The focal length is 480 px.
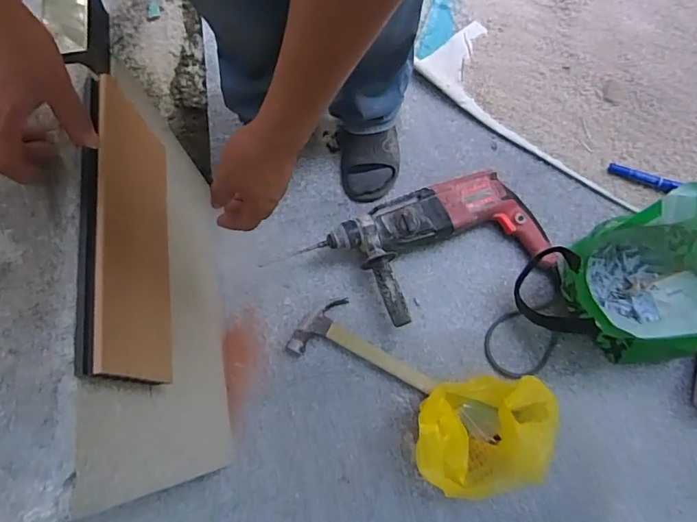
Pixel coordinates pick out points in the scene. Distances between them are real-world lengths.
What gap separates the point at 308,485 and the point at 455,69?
0.89 metres

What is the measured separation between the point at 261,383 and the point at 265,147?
0.53 m

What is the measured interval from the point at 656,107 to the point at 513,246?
432 mm

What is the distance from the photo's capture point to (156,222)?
1.869 ft

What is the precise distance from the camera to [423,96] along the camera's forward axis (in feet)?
3.38

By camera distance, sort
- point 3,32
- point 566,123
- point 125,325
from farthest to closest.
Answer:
point 566,123, point 125,325, point 3,32

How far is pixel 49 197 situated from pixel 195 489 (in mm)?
565

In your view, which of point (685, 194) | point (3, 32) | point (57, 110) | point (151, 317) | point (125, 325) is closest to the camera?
point (3, 32)

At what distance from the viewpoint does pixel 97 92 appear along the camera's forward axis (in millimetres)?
484

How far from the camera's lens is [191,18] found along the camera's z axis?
1.18 m

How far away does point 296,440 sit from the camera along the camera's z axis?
826 millimetres

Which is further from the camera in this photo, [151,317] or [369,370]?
[369,370]

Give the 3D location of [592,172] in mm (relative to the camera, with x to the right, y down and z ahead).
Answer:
(491, -177, 965)

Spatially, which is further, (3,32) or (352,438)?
(352,438)

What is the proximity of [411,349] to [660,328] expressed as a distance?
1.269 ft

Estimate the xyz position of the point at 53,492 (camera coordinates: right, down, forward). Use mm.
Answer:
(-228, 179, 371)

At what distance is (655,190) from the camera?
3.068 ft

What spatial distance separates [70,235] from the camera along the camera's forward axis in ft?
1.44

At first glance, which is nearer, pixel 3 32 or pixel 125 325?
pixel 3 32

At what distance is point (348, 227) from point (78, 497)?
56.8 cm

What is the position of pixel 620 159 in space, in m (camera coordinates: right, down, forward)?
(0.547, -0.204, 0.965)

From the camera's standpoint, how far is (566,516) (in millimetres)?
782

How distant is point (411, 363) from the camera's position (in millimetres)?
859
